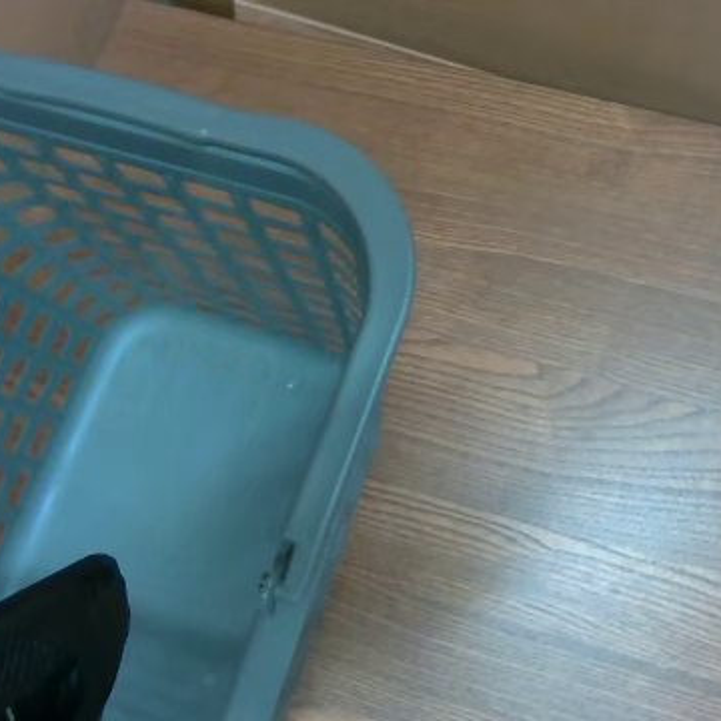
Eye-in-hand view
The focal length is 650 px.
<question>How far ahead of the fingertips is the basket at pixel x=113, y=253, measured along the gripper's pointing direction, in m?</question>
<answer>About 0.338m.</answer>
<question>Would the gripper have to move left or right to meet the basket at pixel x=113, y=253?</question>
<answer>Left.</answer>
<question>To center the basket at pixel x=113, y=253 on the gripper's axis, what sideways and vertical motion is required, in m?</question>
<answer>Left by 0.223m, then down by 0.050m.</answer>
